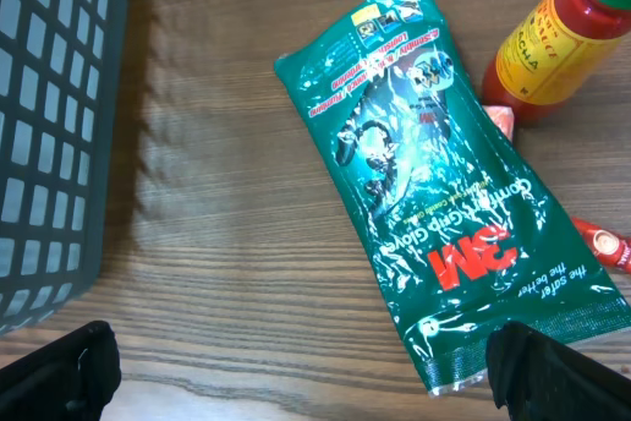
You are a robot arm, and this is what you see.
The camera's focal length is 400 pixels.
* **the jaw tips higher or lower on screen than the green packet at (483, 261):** lower
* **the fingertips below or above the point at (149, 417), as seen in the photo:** above
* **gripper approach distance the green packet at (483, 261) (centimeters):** 16
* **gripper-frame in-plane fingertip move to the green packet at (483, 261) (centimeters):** right 12 / down 8
